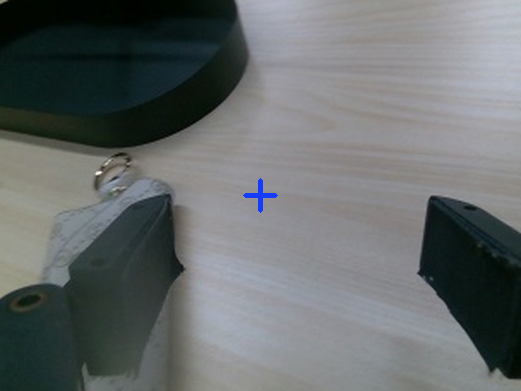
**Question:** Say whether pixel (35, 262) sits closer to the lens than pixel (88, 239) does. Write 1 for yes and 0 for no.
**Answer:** 0

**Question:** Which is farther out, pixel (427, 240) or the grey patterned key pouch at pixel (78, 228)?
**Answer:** grey patterned key pouch at pixel (78, 228)

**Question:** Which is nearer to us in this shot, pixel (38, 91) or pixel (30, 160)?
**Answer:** pixel (30, 160)

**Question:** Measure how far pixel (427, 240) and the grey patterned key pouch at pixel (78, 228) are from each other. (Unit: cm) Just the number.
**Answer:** 15

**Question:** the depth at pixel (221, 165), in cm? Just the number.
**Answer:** 21

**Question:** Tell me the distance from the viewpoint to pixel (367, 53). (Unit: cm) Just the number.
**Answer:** 24

